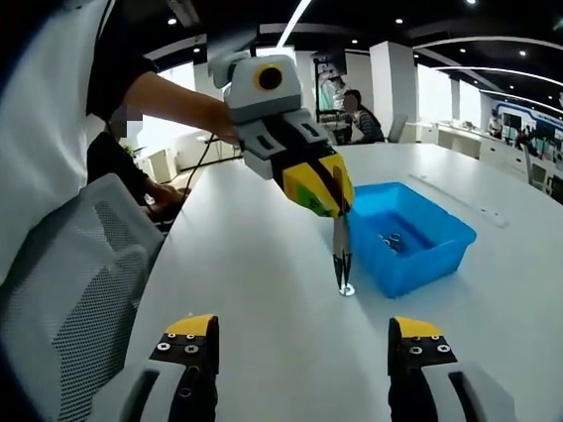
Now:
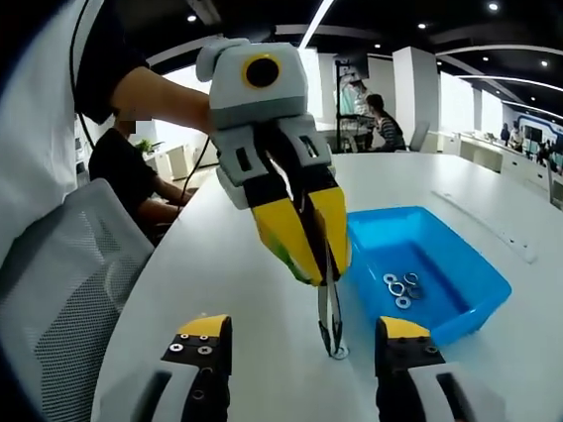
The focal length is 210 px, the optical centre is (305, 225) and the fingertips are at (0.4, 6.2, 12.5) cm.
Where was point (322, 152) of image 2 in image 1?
[321, 133]
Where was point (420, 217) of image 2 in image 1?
[399, 190]
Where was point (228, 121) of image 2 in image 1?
[245, 117]
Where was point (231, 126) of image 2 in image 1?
[247, 121]
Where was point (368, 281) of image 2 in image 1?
[362, 239]
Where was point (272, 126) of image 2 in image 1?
[279, 118]
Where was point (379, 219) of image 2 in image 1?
[365, 193]
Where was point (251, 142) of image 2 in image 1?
[265, 131]
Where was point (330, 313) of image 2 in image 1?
[342, 246]
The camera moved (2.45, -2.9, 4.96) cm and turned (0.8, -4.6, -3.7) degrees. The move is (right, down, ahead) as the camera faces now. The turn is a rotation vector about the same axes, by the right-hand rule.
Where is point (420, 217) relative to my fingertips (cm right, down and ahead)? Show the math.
Match in image 1: (399, 190)
Lens distortion: too large to triangulate
Estimated depth ≈ 24.0 cm
Right of the camera ≈ 14.7 cm
Down from the camera ≈ -1.0 cm
Offset = (right, down, depth) − fingertips = (14.7, -1.0, 24.0) − (0.4, 6.2, 12.5) = (14.3, -7.2, 11.5) cm
Is that point where the fingertips would close? no
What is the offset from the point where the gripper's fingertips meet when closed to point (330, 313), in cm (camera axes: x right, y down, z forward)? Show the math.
Match in image 1: (342, 246)
Lens distortion: too large to triangulate
Estimated depth ≈ 11.8 cm
Right of the camera ≈ 1.5 cm
Down from the camera ≈ 5.3 cm
Offset = (right, down, depth) − fingertips = (1.5, 5.3, 11.8) − (0.4, 6.2, 12.5) = (1.1, -0.9, -0.7) cm
Is that point where the fingertips would close? yes
